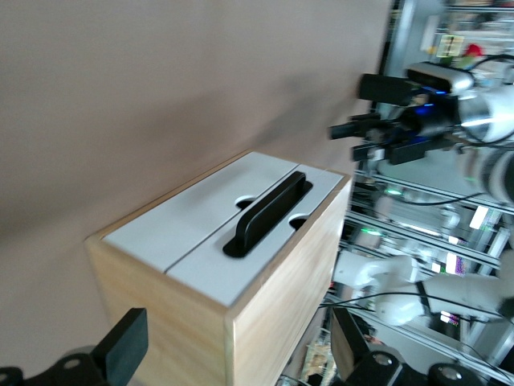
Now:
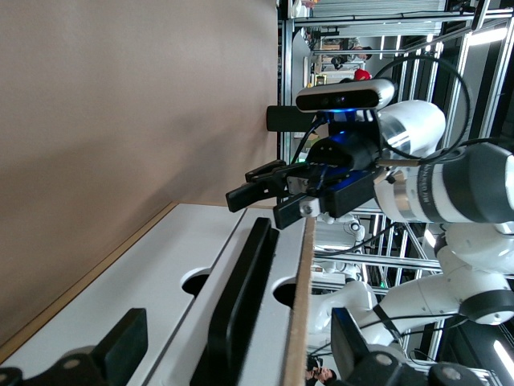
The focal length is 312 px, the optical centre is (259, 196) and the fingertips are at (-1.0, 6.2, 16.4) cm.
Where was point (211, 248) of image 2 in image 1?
[261, 186]
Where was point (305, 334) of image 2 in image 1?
[297, 245]
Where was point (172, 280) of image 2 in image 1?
[229, 198]
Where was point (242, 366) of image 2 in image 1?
[252, 248]
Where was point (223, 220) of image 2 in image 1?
[278, 170]
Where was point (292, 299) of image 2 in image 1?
[299, 226]
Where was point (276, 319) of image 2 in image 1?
[283, 233]
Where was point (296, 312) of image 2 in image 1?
[297, 233]
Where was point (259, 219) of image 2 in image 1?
[296, 172]
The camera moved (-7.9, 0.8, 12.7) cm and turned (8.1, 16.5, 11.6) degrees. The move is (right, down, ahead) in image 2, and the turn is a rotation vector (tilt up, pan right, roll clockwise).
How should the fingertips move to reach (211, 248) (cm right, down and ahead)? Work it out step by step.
Same point in image 1: (261, 186)
Lens distortion: small
With the camera's turn undone = (261, 186) rotated by (-8.1, -16.5, -11.6) degrees = (171, 240)
Disparity in x = 171 - 211 = -40 px
Pixels from centre = 171 - 259 = -88 px
Depth = (focal length * move right - pixels from centre * move ahead) / disparity = (312 * (-7.9) - (-88) * 12.7) / (-40) = (-2464.8 - (-1117.6)) / (-40) = -1347.2 / (-40) = 33.7 cm
Right of the camera = (x - centre x) * depth / focal length = (211 - 259) * 33.7 / 312 = -5.2 cm
Down from the camera = (y - centre y) * depth / focal length = (248 - 196) * 33.7 / 312 = 5.6 cm
Offset = (right, down, depth) - fingertips = (-5.2, 5.6, 33.7) - (-1.0, 6.2, 16.4) = (-4.2, -0.6, 17.3) cm
Would the fingertips close on that exact spot? no
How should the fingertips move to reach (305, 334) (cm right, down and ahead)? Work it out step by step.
Same point in image 1: (297, 245)
Lens distortion: small
With the camera's turn undone = (297, 245) rotated by (-8.1, -16.5, -11.6) degrees = (221, 292)
Disparity in x = 221 - 305 = -84 px
Pixels from centre = 221 - 259 = -38 px
Depth = (focal length * move right - pixels from centre * move ahead) / disparity = (312 * (-7.9) - (-38) * 12.7) / (-84) = (-2464.8 - (-482.6)) / (-84) = -1982.2 / (-84) = 23.6 cm
Right of the camera = (x - centre x) * depth / focal length = (305 - 259) * 23.6 / 312 = 3.5 cm
Down from the camera = (y - centre y) * depth / focal length = (334 - 196) * 23.6 / 312 = 10.4 cm
Offset = (right, down, depth) - fingertips = (3.5, 10.4, 23.6) - (-1.0, 6.2, 16.4) = (4.5, 4.2, 7.2) cm
Would the fingertips close on that exact spot? no
